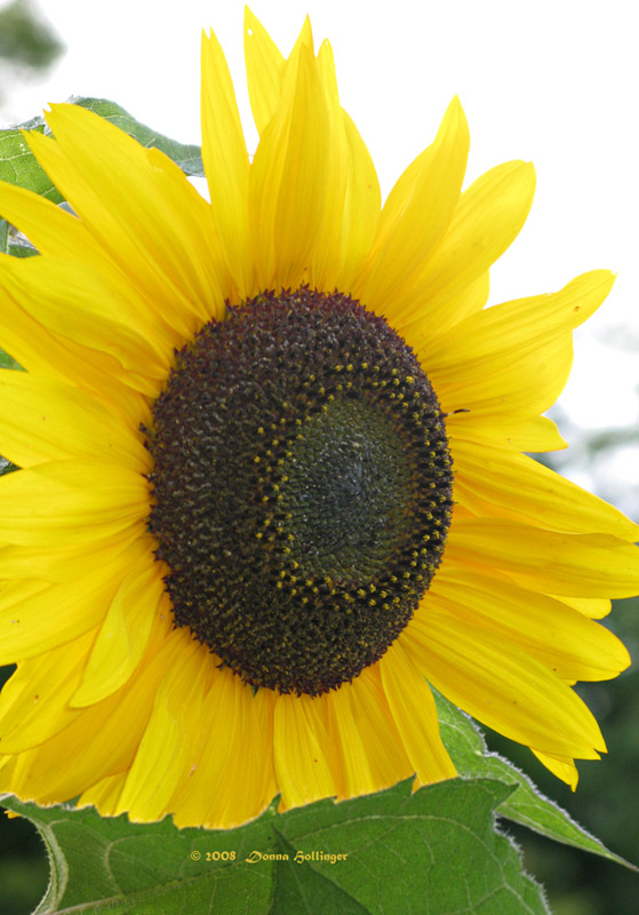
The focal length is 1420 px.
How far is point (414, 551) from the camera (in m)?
0.407
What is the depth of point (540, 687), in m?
0.429
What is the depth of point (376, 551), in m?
0.400
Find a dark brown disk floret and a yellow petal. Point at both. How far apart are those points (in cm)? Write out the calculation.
Dark brown disk floret: at (298, 490), depth ≈ 38.2 cm
Yellow petal: at (226, 164), depth ≈ 37.9 cm
Offset across the image ≈ 8.9 cm
Depth offset = 38.2 - 37.9 = 0.3 cm
Distance = sqrt(offset across the image^2 + depth offset^2) = sqrt(8.9^2 + 0.3^2) = 8.9 cm
